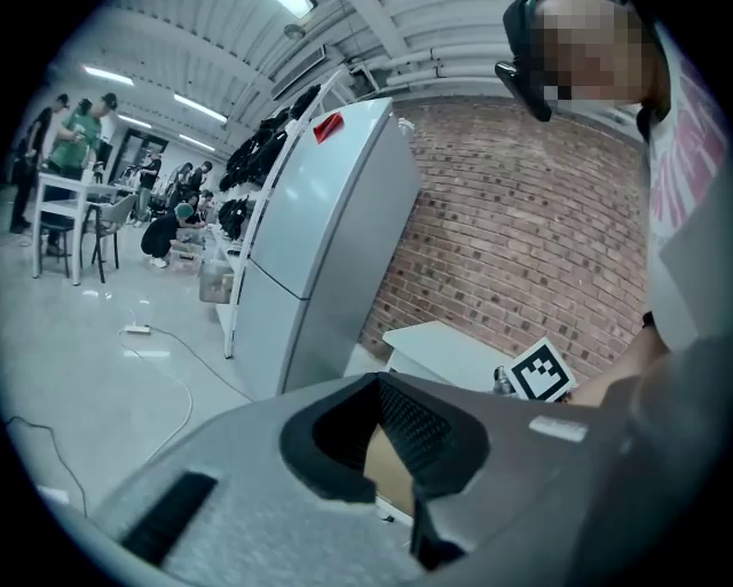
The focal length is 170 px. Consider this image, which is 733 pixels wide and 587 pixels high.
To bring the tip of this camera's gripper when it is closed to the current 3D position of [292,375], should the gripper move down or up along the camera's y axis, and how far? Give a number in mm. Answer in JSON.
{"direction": "down", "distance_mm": 328}

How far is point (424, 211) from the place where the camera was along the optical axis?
1.014m

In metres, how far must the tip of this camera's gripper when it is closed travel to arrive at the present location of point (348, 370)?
1.176

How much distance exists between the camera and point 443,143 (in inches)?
38.03

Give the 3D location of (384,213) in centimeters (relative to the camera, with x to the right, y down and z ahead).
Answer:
(5.1, -36.5, 77.7)

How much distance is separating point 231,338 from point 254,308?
0.406m

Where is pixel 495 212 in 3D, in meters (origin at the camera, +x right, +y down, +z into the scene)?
(0.672, -0.432, 0.792)

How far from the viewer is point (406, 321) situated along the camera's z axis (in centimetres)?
101.2

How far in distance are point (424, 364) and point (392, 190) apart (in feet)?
2.453

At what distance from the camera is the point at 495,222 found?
2.597 ft

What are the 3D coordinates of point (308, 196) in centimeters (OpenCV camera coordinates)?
(-25.2, -36.7, 60.2)

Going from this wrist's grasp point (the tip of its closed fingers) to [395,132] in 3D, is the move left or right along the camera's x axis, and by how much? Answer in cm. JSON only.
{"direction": "right", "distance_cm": 8.7}

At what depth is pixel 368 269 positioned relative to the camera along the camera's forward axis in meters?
0.865

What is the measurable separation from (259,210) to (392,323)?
1010 millimetres

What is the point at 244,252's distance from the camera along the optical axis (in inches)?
32.16

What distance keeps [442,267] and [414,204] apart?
471 mm

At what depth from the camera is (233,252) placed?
0.937 metres

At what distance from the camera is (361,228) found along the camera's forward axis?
69.3 cm

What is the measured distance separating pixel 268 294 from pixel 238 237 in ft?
2.133

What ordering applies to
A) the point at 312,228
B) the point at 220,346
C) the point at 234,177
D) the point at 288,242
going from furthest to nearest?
the point at 234,177 > the point at 220,346 > the point at 288,242 > the point at 312,228

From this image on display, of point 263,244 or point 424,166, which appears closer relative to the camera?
point 263,244

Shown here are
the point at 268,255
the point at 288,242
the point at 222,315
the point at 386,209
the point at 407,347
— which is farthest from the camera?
the point at 222,315

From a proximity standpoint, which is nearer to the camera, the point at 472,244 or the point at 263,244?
the point at 263,244

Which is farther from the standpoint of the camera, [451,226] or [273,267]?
[451,226]

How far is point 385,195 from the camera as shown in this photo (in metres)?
0.723

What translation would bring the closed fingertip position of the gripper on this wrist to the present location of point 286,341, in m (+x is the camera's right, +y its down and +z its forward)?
(-0.333, 0.136, 0.489)

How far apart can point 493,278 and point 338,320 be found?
2.666ft
